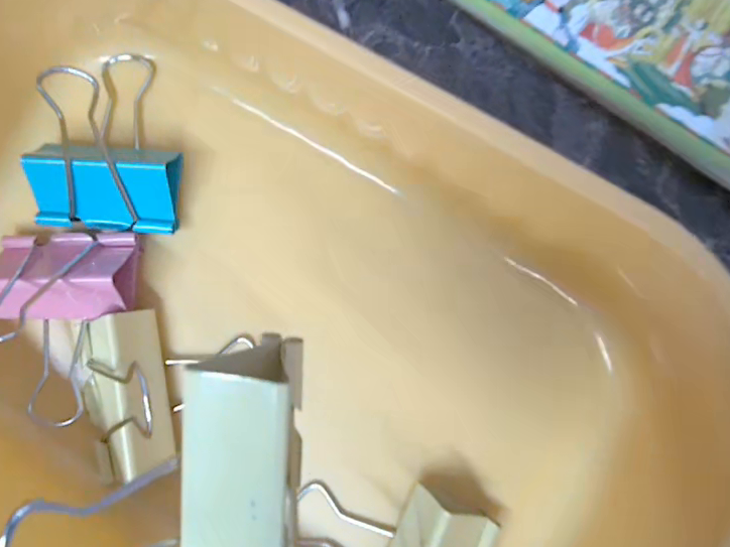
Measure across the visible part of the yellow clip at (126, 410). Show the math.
Real span ≈ 5.0 cm
Edges: (112, 314), (137, 478)
Span in pixels = √((137 − 112)² + (478 − 314)²) = 166 px
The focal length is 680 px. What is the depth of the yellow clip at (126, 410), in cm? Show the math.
Depth = focal length × real span ÷ span in pixels = 680 × 5.0 ÷ 166 = 20.5 cm
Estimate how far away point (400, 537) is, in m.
0.216
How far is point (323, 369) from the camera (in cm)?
22.7
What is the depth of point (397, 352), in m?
0.225
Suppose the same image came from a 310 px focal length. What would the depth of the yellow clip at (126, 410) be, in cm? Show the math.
Depth = focal length × real span ÷ span in pixels = 310 × 5.0 ÷ 166 = 9.3 cm
